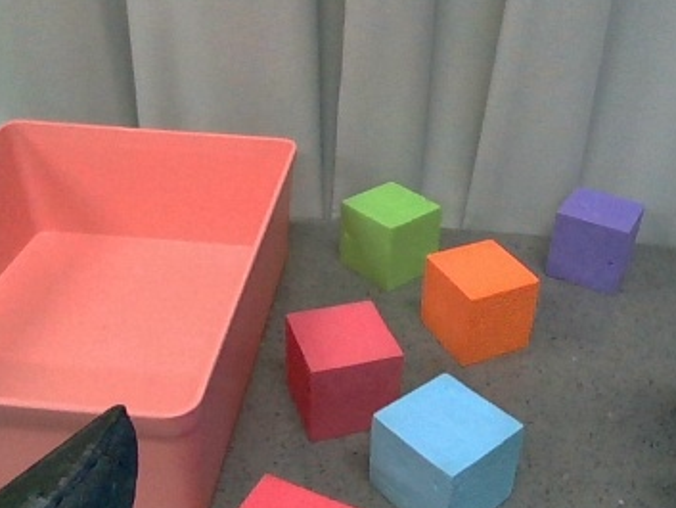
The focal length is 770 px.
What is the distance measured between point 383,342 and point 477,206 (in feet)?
0.90

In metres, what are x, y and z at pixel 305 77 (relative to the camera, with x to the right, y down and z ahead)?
(-0.027, -0.151, 0.673)

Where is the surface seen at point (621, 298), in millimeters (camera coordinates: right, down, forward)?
(240, 37, 634)

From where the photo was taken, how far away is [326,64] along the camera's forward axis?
68.4cm

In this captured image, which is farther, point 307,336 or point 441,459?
point 307,336

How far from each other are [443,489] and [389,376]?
3.77 inches

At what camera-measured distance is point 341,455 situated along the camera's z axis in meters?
0.47

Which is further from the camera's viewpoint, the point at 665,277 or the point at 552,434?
the point at 665,277

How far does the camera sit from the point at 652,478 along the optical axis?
45.9 centimetres

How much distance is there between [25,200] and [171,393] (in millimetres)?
260

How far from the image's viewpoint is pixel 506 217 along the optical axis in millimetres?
710

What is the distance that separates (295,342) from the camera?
18.75 inches

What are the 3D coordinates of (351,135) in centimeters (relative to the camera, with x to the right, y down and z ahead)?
(1.3, -10.4, 68.4)

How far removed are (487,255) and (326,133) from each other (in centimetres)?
22.0

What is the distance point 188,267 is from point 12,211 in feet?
0.49

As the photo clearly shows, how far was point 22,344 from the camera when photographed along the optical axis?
0.56 m

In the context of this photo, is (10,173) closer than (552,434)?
No

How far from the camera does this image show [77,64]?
2.285 feet

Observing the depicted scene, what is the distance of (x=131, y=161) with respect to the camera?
64.7cm

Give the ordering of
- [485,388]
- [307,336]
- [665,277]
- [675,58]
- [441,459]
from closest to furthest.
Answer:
[441,459] → [307,336] → [485,388] → [675,58] → [665,277]

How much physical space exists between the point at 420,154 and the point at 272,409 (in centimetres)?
29.5

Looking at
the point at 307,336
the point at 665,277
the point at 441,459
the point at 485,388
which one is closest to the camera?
the point at 441,459

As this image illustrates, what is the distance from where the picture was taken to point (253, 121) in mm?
699
